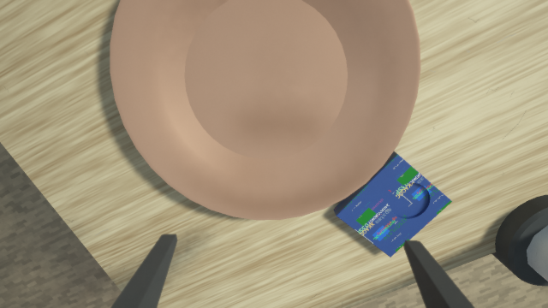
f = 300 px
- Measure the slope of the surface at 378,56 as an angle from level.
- approx. 27°
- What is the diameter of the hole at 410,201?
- approx. 3.5 cm
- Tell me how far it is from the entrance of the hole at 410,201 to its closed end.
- approx. 0.4 cm
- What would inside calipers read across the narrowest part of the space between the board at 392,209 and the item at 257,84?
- approx. 1.5 cm
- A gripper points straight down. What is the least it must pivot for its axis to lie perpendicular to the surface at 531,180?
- approx. 0°
